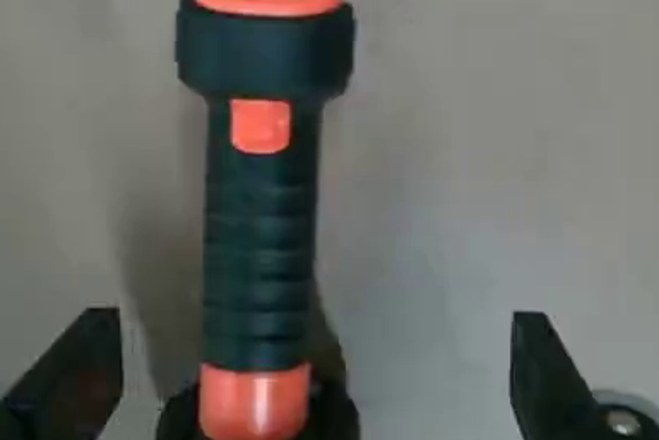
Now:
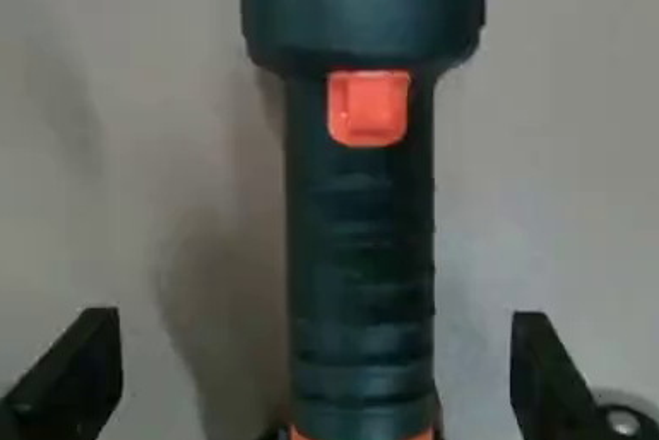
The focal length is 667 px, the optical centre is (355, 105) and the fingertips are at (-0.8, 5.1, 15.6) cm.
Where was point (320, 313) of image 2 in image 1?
[222, 271]
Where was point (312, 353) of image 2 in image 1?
[215, 301]
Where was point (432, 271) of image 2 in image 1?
[312, 245]
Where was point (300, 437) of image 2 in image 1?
[208, 365]
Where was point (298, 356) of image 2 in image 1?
[205, 303]
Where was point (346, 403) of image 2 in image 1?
[239, 339]
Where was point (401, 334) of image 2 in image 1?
[281, 291]
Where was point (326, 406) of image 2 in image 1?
[224, 341]
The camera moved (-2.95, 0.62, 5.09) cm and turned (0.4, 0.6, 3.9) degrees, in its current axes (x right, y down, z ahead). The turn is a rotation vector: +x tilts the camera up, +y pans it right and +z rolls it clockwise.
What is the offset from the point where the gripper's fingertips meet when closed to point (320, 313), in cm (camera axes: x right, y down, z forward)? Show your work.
In image 1: (222, 271)
Lens distortion: small
With the camera's turn undone = (222, 271) rotated by (-0.4, -0.6, -3.9) degrees = (226, 285)
Parallax in x = 226 - 320 = -94 px
Pixels from centre = 226 - 355 = -129 px
Depth = (focal length · move right - pixels from centre · move ahead) / parallax = (667 · (-2.95) - (-129) · 5.09) / (-94) = (-1967.65 - (-656.61)) / (-94) = -1311.04 / (-94) = 13.9 cm
Right of the camera = (x - centre x) · depth / focal length = (320 - 355) · 13.9 / 667 = -0.7 cm
Down from the camera = (y - centre y) · depth / focal length = (313 - 105) · 13.9 / 667 = 4.3 cm
From the fingertips = (right, down, depth) - fingertips = (-0.7, 4.3, 13.9) - (-0.8, 5.1, 15.6) = (0.1, -0.8, -1.7) cm
Between the fingers? yes
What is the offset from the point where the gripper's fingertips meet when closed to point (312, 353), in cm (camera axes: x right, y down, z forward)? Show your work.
In image 1: (215, 301)
Lens distortion: small
With the camera's turn undone = (215, 301) rotated by (-0.4, -0.6, -3.9) degrees = (221, 316)
Parallax in x = 221 - 312 = -91 px
Pixels from centre = 221 - 355 = -134 px
Depth = (focal length · move right - pixels from centre · move ahead) / parallax = (667 · (-2.95) - (-134) · 5.09) / (-91) = (-1967.65 - (-682.06)) / (-91) = -1285.59 / (-91) = 14.1 cm
Right of the camera = (x - centre x) · depth / focal length = (312 - 355) · 14.1 / 667 = -0.9 cm
Down from the camera = (y - centre y) · depth / focal length = (353 - 105) · 14.1 / 667 = 5.2 cm
From the fingertips = (right, down, depth) - fingertips = (-0.9, 5.2, 14.1) - (-0.8, 5.1, 15.6) = (-0.1, 0.1, -1.5) cm
Between the fingers? yes
